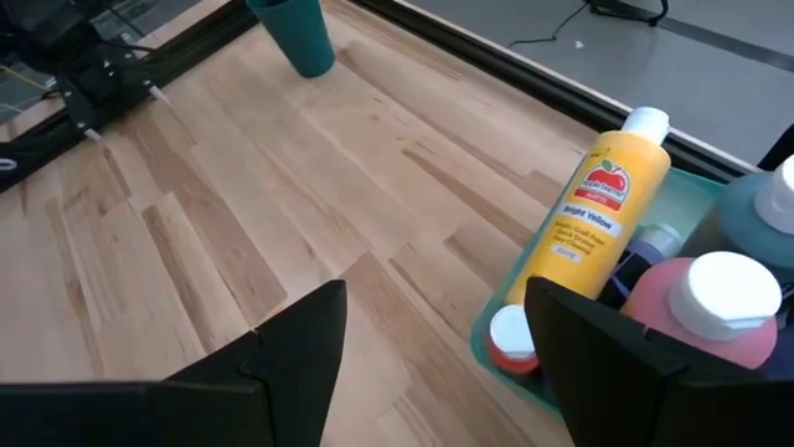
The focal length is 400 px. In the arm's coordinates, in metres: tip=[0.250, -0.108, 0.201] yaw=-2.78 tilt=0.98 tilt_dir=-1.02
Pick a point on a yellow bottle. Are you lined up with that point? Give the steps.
Yellow bottle: at (622, 171)
Spot straight below the gripper: (504, 414)
Error right in the picture ≈ 0.096 m
Error up in the picture ≈ 0.120 m
Picture right, in the arm's axes = (cos(yaw), sin(yaw)) = (cos(-2.78), sin(-2.78)) = (-0.935, -0.354)
Picture up, in the arm's axes = (-sin(yaw), cos(yaw)) = (0.354, -0.935)
Move = error right × picture right + error up × picture up = 0.096 × (-0.935, -0.354) + 0.120 × (0.354, -0.935) = (-0.047, -0.146) m
Goal = tip + move = (0.250, -0.108) + (-0.047, -0.146) = (0.203, -0.254) m
Length of the move = √((-0.047)² + (-0.146)²) = 0.153 m
Lined up (within 0.02 m)? 0.153 ≥ 0.02, so no
